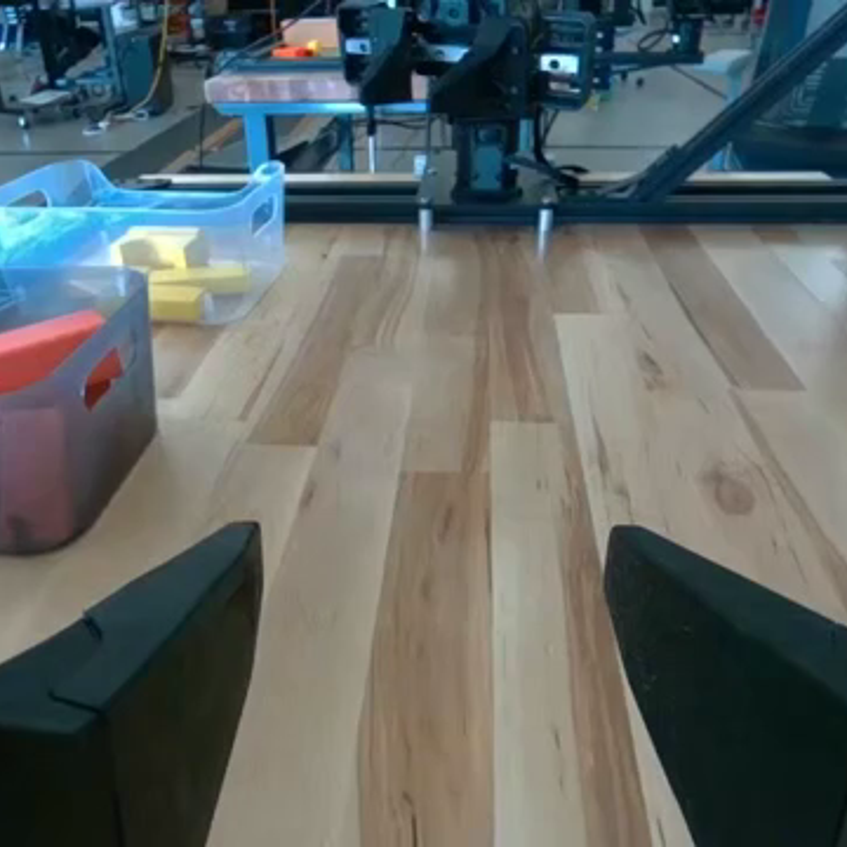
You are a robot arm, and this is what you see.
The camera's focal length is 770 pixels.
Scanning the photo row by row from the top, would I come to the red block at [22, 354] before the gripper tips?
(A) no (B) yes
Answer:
B
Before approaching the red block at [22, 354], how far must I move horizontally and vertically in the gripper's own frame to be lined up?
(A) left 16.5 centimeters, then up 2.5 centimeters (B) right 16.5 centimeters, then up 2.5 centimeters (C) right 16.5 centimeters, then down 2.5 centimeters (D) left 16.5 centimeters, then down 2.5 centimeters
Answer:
D
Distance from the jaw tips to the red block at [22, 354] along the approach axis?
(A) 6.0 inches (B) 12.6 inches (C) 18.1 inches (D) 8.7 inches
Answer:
D
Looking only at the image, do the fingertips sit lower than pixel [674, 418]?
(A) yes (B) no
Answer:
A
